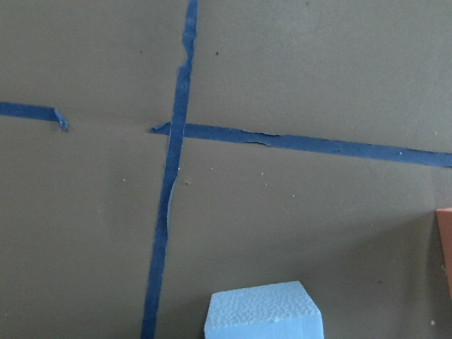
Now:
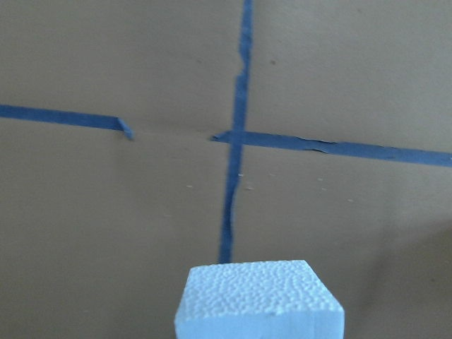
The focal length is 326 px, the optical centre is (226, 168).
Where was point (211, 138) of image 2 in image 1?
[149, 130]
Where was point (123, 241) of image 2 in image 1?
[52, 238]
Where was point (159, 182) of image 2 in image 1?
[93, 175]
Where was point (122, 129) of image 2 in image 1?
[57, 120]
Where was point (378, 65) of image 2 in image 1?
[323, 58]
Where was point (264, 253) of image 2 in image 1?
[202, 252]
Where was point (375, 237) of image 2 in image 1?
[320, 236]
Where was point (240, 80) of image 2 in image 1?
[183, 71]
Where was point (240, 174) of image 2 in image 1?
[178, 168]
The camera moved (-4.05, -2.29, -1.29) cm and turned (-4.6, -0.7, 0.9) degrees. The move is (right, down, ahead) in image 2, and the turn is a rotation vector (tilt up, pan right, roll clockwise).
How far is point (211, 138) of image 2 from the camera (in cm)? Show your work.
Match in image 1: (149, 130)
Lens distortion: small
Without the rotation = (149, 130) rotated by (4.6, 0.7, -0.9) degrees = (151, 105)
Parallax in x = 151 - 211 = -60 px
Pixels from centre = 151 - 226 = -75 px
Depth = (focal length * move right - pixels from centre * move ahead) / parallax = (326 * (-4.05) - (-75) * (-1.29)) / (-60) = (-1320.3 - 96.75) / (-60) = -1417.05 / (-60) = 23.6 cm
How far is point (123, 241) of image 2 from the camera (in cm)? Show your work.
Match in image 1: (52, 238)
Lens distortion: small
Without the rotation = (52, 238) rotated by (4.6, 0.7, -0.9) degrees = (60, 213)
Parallax in x = 60 - 123 = -63 px
Pixels from centre = 60 - 226 = -166 px
Depth = (focal length * move right - pixels from centre * move ahead) / parallax = (326 * (-4.05) - (-166) * (-1.29)) / (-63) = (-1320.3 - 214.14) / (-63) = -1534.44 / (-63) = 24.4 cm
